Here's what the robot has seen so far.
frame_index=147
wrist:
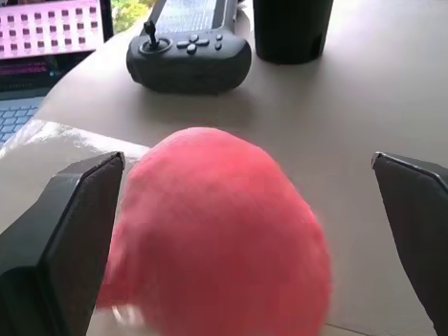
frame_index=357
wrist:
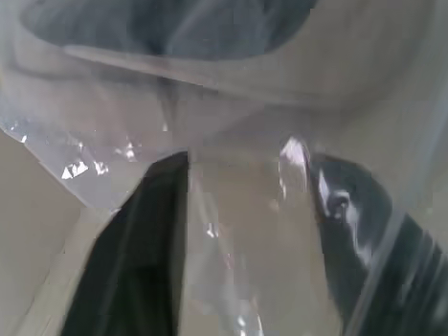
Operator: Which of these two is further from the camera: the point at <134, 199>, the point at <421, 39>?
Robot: the point at <421, 39>
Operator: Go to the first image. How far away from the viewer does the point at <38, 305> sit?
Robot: approx. 6.2 cm
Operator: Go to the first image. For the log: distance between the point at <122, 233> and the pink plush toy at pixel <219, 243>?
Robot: approx. 3.4 cm
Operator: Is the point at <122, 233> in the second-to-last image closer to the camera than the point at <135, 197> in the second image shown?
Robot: no
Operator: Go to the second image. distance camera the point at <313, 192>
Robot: approx. 9.3 cm
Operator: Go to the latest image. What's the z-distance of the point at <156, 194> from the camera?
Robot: approx. 7.8 cm
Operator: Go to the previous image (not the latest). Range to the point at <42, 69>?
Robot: approx. 57.0 cm
